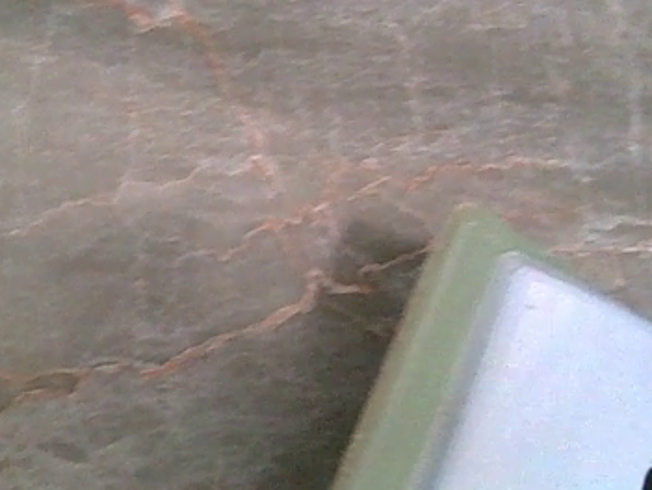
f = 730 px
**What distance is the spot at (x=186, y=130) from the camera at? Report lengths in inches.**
About 6.1 in from the camera.

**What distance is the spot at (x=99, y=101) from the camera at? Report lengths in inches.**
About 5.9 in from the camera.

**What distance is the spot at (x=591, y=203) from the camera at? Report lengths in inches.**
About 7.1 in from the camera.

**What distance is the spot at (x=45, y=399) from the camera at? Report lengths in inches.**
About 5.7 in from the camera.

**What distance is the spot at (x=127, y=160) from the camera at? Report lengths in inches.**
About 5.9 in from the camera.

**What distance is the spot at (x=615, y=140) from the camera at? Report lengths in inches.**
About 7.2 in from the camera.

